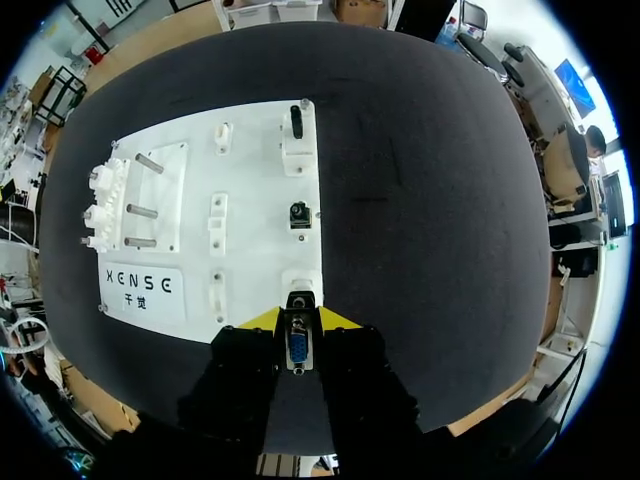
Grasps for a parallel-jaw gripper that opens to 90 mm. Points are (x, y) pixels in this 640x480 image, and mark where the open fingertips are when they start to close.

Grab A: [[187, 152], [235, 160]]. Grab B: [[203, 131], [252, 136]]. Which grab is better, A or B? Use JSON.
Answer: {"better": "B", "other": "misses"}

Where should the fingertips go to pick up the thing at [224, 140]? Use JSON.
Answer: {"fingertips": [[209, 139], [240, 136]]}

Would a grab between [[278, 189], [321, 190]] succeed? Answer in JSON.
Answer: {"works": false, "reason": "misses"}

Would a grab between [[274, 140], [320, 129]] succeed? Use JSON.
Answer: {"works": true}

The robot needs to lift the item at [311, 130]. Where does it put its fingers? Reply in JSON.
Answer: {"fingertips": [[276, 135], [319, 133]]}

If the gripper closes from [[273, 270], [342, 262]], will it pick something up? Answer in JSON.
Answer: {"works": false, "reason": "misses"}

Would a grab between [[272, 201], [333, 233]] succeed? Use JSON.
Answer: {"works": true}

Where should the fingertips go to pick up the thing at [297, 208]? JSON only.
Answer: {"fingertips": [[278, 219], [323, 219]]}

